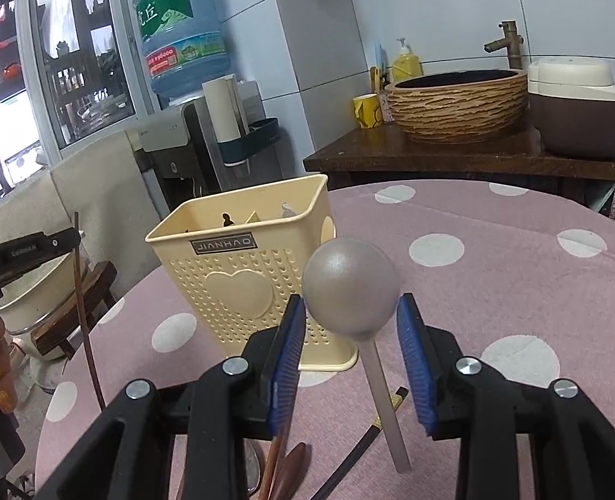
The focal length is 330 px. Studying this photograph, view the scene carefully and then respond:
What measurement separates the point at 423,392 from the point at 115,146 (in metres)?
1.162

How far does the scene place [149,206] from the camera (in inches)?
42.19

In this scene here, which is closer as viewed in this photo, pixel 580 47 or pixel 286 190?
pixel 286 190

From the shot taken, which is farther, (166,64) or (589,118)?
(166,64)

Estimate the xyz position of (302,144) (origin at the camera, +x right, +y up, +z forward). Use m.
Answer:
(-0.020, 0.315, 0.968)

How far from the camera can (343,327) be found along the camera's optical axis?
0.402ft

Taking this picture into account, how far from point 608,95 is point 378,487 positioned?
25.43 inches

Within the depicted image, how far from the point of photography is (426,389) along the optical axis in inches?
2.83

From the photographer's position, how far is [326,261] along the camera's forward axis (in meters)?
0.128

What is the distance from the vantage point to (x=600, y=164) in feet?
1.412

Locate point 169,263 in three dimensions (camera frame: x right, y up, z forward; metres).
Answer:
(-0.112, -0.012, 0.253)

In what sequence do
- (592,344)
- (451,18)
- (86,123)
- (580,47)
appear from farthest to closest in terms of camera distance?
(86,123)
(451,18)
(580,47)
(592,344)

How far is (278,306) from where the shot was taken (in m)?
0.254

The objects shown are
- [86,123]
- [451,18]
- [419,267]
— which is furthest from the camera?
[86,123]

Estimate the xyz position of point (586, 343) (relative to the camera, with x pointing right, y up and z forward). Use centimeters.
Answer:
(23.1, -8.8, 20.1)

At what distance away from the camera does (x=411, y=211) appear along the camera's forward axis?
0.486 metres

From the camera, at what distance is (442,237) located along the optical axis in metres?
0.407

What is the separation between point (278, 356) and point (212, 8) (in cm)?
105.5

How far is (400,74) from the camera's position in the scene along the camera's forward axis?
0.955 m

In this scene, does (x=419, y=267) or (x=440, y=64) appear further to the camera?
(x=440, y=64)

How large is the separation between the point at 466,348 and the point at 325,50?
96.8 centimetres

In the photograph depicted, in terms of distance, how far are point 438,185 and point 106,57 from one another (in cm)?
120.1

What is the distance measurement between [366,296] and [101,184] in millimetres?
1089
